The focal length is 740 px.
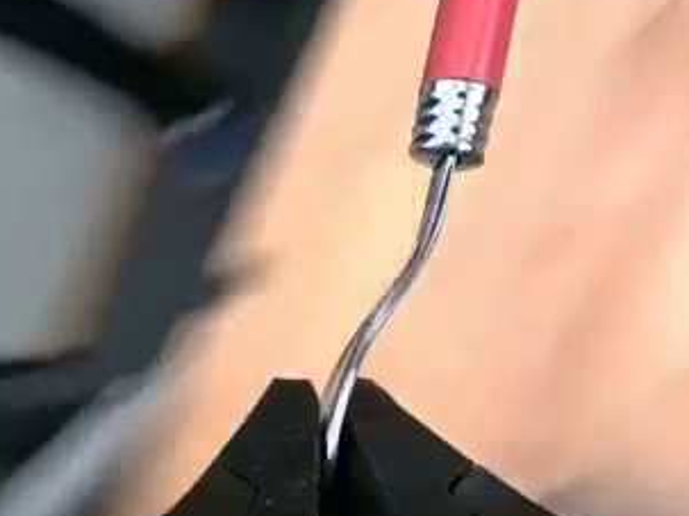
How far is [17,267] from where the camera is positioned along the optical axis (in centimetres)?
157.7

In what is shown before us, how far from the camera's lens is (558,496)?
37.2 cm

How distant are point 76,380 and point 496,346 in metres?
0.306

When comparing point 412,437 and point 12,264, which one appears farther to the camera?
point 12,264

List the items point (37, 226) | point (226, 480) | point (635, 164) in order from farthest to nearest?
point (37, 226), point (635, 164), point (226, 480)

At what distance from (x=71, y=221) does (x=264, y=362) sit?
1238 millimetres

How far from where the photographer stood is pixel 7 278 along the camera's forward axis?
1.581 meters

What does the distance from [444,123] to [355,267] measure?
319 millimetres

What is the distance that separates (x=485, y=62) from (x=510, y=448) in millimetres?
316

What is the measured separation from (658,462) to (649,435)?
0.042 ft

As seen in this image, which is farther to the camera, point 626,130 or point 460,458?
point 626,130

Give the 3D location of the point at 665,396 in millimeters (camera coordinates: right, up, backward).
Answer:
(147, -65, -357)

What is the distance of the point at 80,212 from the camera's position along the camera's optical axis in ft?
5.015

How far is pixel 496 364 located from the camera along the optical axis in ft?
1.264

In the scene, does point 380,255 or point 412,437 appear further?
point 380,255

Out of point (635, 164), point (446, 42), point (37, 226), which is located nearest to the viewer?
point (446, 42)

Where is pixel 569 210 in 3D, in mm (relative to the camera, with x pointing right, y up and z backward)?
(109, 23, -375)

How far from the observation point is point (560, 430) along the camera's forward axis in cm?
37.3

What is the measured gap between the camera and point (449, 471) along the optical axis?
0.245 feet

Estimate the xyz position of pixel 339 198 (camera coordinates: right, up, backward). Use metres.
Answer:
(-0.004, 0.033, -0.421)

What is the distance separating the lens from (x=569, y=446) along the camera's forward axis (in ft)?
1.217

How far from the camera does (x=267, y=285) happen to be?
0.436 metres
